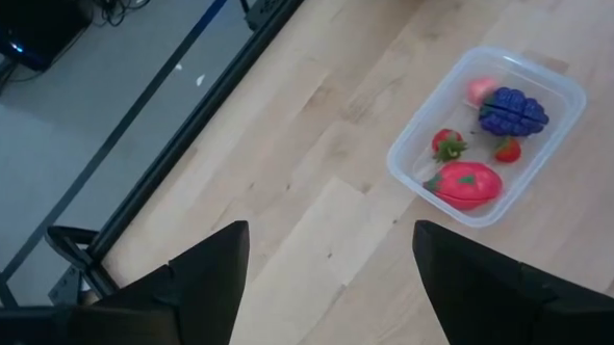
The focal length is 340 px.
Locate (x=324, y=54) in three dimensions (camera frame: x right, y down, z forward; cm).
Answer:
(2.4, -16.4, 47.1)

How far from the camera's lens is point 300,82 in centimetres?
47.0

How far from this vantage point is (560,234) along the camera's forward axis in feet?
1.091

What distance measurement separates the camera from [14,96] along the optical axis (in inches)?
81.99

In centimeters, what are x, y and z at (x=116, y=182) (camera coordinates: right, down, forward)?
(-93.8, 4.9, 163.3)

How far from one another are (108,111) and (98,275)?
1607mm

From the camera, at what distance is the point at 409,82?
0.424 meters

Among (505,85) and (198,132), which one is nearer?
(505,85)

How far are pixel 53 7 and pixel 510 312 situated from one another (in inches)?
101.80

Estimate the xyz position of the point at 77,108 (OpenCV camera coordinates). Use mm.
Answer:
(-1291, -360, 1872)

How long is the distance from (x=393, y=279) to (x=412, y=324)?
0.049m

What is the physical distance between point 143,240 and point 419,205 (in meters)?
0.378

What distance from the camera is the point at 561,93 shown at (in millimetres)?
331

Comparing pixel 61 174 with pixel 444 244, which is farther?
pixel 61 174

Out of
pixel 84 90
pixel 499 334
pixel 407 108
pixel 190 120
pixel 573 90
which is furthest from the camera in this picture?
pixel 84 90

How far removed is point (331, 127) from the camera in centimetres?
43.8

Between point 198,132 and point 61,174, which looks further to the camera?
point 61,174

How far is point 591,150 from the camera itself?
1.132 feet

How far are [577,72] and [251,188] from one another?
0.399m

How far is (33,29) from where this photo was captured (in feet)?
6.309

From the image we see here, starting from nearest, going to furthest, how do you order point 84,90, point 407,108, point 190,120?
1. point 407,108
2. point 190,120
3. point 84,90

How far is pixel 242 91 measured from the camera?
0.494 meters

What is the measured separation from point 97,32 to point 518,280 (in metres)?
2.478
